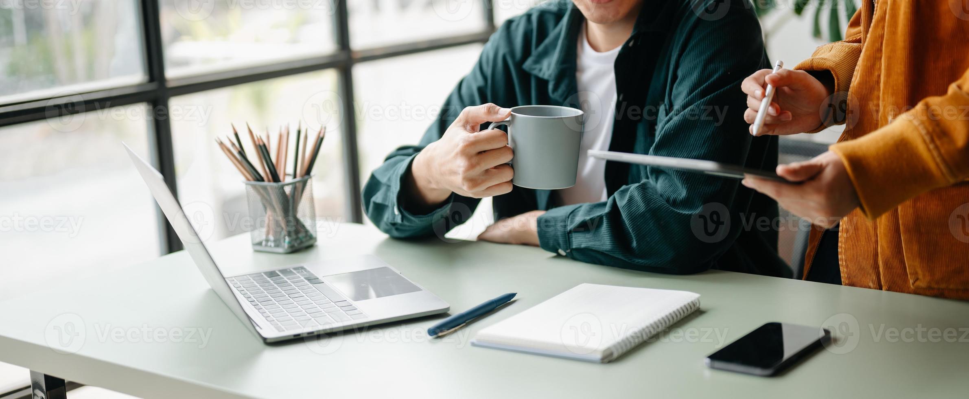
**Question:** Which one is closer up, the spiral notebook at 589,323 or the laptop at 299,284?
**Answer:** The spiral notebook

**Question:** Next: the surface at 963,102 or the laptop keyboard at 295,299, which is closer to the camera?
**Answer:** The surface at 963,102

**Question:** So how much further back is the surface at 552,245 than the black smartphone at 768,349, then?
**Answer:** 0.36 metres

